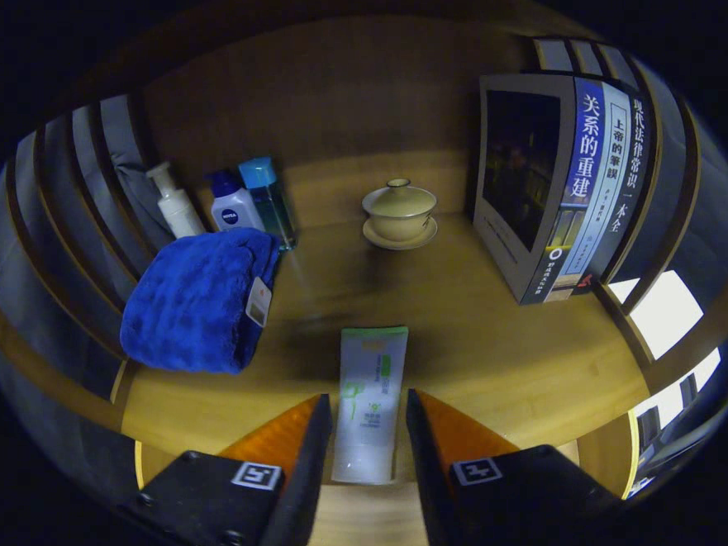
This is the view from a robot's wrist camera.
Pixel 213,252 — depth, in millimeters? Looks like 274mm.
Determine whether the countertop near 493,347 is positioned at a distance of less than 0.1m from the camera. Nope.
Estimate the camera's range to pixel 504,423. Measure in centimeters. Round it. It's 16cm away.
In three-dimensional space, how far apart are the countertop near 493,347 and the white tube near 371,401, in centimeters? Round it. Straight line: 12cm.
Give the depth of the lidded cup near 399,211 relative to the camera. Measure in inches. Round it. 11in from the camera.
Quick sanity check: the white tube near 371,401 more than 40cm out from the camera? Nope.
